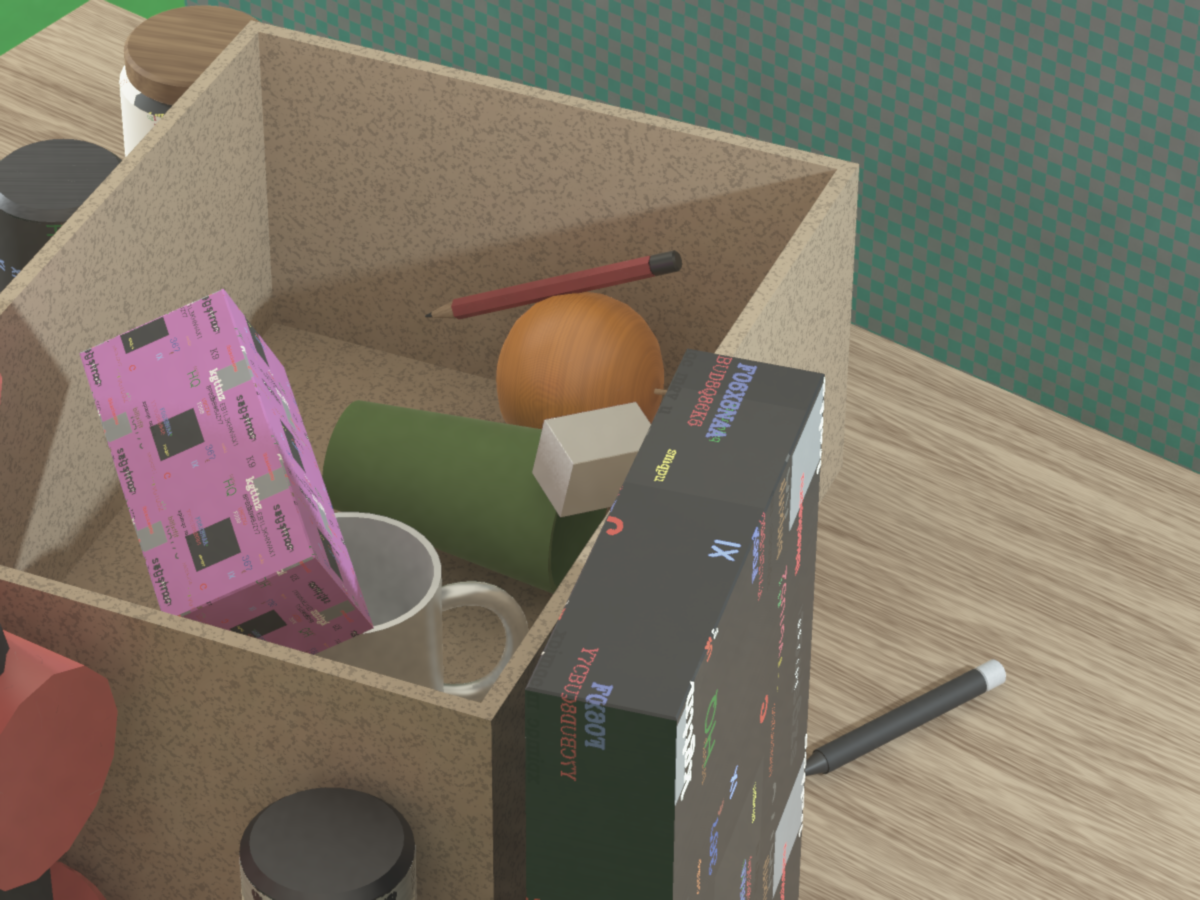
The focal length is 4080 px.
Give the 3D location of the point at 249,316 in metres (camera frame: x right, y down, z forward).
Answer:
(-0.168, -0.064, 1.958)

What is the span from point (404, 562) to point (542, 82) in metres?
0.508

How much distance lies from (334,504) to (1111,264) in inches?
16.49

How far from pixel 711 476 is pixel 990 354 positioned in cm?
65.8

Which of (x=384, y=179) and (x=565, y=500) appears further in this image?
(x=384, y=179)

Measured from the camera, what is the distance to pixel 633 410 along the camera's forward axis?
69.13 inches

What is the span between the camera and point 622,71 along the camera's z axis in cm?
212.6

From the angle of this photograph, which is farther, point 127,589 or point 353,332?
point 353,332

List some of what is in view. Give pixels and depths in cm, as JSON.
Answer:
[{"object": "pencil", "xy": [561, 286], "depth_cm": 183.8}, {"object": "marker", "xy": [905, 718], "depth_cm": 175.3}]

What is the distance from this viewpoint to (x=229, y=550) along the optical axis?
1.598 m

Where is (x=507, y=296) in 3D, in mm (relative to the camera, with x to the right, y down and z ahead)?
(-42, -70, 1849)

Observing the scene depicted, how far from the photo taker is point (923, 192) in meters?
2.037

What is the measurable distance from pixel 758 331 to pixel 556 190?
0.616 feet

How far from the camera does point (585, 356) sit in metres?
1.811

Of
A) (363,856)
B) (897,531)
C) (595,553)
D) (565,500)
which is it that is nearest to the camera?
(595,553)

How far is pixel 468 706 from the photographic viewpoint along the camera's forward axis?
1.517 m

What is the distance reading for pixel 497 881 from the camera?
5.142 ft

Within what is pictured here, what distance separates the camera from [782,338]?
1.755 m
